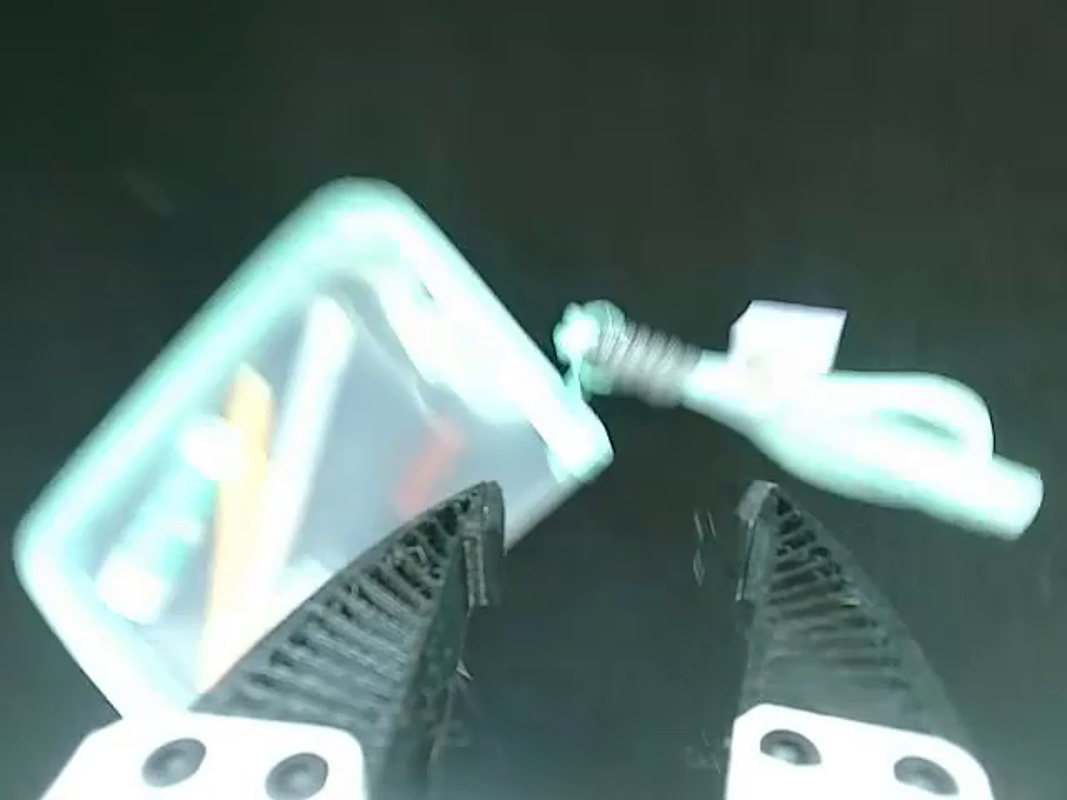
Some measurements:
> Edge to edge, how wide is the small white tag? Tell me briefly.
Edge to edge, the small white tag spans 23 mm.
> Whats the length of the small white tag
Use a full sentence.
Based on the photo, the length of the small white tag is estimated at 36 mm.
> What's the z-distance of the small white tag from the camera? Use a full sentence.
The small white tag lies at roughly 267 mm from the camera.
